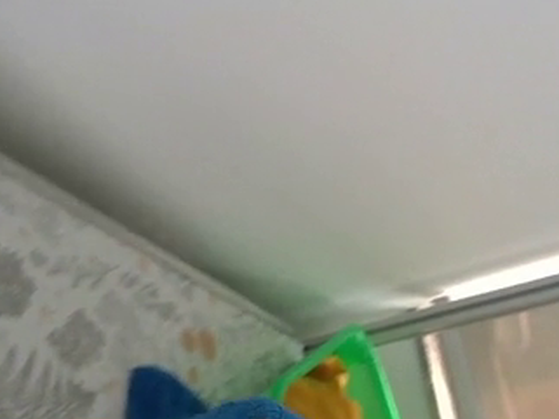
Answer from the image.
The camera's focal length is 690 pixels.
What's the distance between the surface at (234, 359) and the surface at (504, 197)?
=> 36.9 cm.
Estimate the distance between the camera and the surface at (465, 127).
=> 66.4 cm.
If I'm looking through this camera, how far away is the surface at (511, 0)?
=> 53.0 cm.
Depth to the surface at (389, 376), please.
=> 109.9 cm.
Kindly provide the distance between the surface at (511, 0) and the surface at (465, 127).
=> 15.6 cm.
